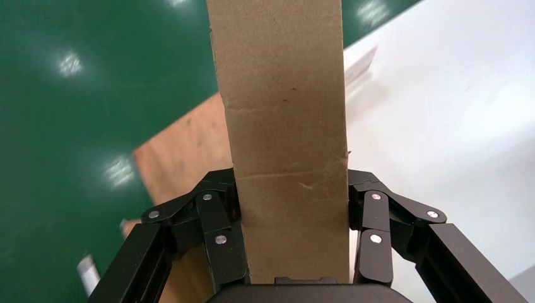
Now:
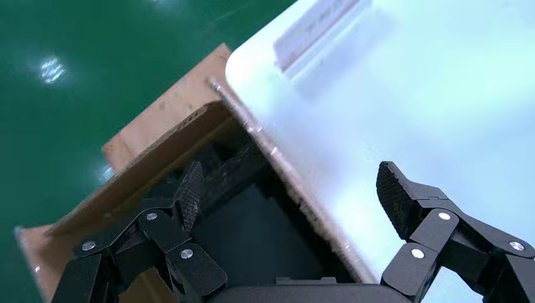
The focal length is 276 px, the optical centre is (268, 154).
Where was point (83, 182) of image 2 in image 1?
[132, 191]
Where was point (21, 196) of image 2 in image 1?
[82, 197]
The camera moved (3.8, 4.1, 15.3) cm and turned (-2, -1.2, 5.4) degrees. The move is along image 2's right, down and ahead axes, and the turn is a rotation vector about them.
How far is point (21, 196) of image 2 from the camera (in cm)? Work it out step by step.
In image 1: (82, 197)
Lens distortion: small
Corrected for the turn = (82, 197) rotated by (2, 1.2, -5.4) degrees = (96, 203)
Shift in x = 96 - 21 = 75 px
Pixels from centre = 96 - 268 = -172 px
Depth = (focal length * move right - pixels from centre * move ahead) / shift = (276 * 3.8 - (-172) * 15.3) / 75 = (1048.8 - (-2631.6)) / 75 = 3680.4 / 75 = 49.1 cm
